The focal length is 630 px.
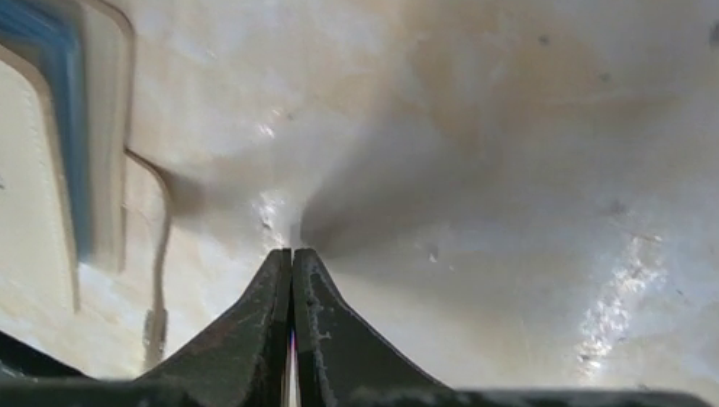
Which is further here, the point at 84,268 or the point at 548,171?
the point at 84,268

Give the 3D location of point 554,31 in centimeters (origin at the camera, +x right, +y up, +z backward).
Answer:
(2.8, 2.5, -9.3)

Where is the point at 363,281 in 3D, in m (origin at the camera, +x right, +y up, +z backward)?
(0.001, -0.018, -0.151)

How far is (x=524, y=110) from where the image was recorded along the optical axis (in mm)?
104

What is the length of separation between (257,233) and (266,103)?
4.2 centimetres

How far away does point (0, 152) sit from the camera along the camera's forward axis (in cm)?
14.3

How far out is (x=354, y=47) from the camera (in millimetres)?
108

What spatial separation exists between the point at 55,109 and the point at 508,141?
0.308ft

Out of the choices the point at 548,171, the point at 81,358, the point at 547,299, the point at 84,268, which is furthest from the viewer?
the point at 81,358

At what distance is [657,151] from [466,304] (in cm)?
5.7

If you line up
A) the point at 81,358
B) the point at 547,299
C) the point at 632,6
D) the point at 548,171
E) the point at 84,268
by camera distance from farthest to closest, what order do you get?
the point at 81,358, the point at 84,268, the point at 547,299, the point at 548,171, the point at 632,6

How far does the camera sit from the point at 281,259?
5.28 inches

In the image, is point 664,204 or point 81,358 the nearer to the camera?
point 664,204

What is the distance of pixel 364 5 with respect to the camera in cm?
10.2

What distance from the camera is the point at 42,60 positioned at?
0.404ft

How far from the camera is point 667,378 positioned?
0.435 ft

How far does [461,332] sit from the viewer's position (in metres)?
0.149

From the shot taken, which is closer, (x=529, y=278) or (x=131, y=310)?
(x=529, y=278)

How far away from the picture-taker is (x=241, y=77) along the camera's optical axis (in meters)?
0.123

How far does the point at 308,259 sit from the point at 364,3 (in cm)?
5.6

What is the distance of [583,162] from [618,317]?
0.038 metres

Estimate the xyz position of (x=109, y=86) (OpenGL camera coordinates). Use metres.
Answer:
(-0.055, 0.026, -0.132)

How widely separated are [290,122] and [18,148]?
6.5cm
